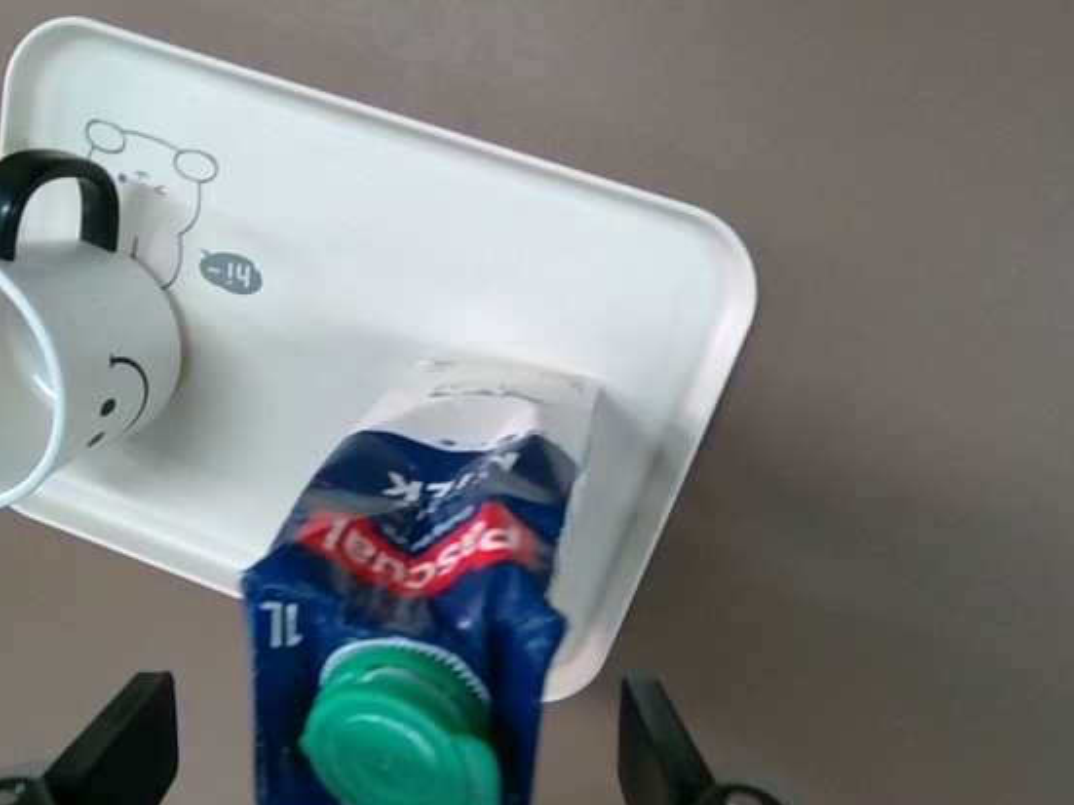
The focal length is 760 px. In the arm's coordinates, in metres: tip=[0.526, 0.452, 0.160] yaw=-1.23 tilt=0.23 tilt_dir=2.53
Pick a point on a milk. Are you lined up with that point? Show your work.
Milk: at (410, 574)
Spot straight below the gripper: (405, 696)
Error right in the image ≈ 0.001 m
Error up in the image ≈ 0.028 m
Image right, in the arm's axes = (cos(yaw), sin(yaw)) = (cos(-1.23), sin(-1.23)) = (0.334, -0.942)
Image up, in the arm's axes = (-sin(yaw), cos(yaw)) = (0.942, 0.334)
Move = error right * image right + error up * image up = 0.001 * (0.334, -0.942) + 0.028 * (0.942, 0.334) = (0.027, 0.008) m
Target = tip + move = (0.526, 0.452) + (0.027, 0.008) = (0.553, 0.460) m
Distance to move = sqrt(0.027^2 + 0.008^2) = 0.028 m
Lined up (within 0.02 m)? 0.028 >= 0.02, so no
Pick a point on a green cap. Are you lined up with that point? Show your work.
Green cap: at (406, 743)
Spot straight below the gripper: (405, 696)
Error right in the image ≈ 0.010 m
Error up in the image ≈ 0.016 m (measured in the arm's xy plane; from this camera angle, the point appears below the landing spot)
Image right, in the arm's axes = (cos(yaw), sin(yaw)) = (cos(-1.23), sin(-1.23)) = (0.334, -0.942)
Image up, in the arm's axes = (-sin(yaw), cos(yaw)) = (0.942, 0.334)
Move = error right * image right + error up * image up = 0.010 * (0.334, -0.942) + 0.016 * (0.942, 0.334) = (0.018, -0.004) m
Target = tip + move = (0.526, 0.452) + (0.018, -0.004) = (0.544, 0.448) m
Distance to move = sqrt(0.018^2 + (-0.004)^2) = 0.018 m
Lined up (within 0.02 m)? 0.018 < 0.02, so yes
